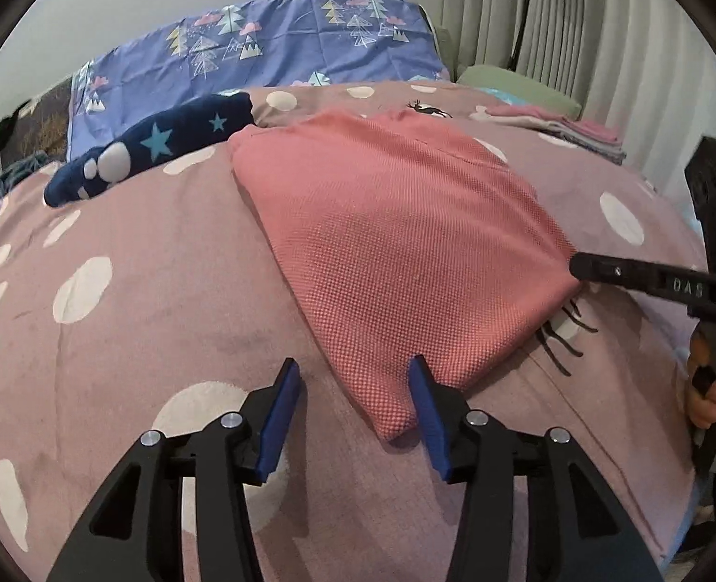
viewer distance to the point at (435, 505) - 0.086 m
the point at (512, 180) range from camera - 0.178 m
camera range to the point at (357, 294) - 0.129 m
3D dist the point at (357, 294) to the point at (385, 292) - 0.013 m
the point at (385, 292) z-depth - 0.130 m
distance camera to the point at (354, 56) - 0.811 m
